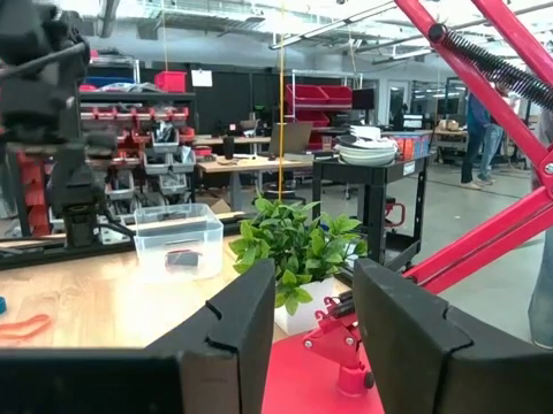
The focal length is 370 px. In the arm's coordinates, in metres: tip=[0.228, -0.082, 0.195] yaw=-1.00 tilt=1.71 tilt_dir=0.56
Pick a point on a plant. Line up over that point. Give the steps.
Plant: at (305, 248)
Where the gripper would land: below the image
Offset right in the image ≈ 0.020 m
Offset up in the image ≈ 0.275 m
Image right, in the arm's axes = (cos(yaw), sin(yaw)) = (cos(-1.00), sin(-1.00)) = (0.540, -0.841)
Image up, in the arm's axes = (-sin(yaw), cos(yaw)) = (0.841, 0.540)
Move = offset right × image right + offset up × image up = 0.020 × (0.540, -0.841) + 0.275 × (0.841, 0.540) = (0.242, 0.132) m
New position = tip + move = (0.228, -0.082) + (0.242, 0.132) = (0.470, 0.050) m
Length of the move = √(0.242² + 0.132²) = 0.276 m
Lined up before moving (within 0.02 m)? 0.276 ≥ 0.02, so no
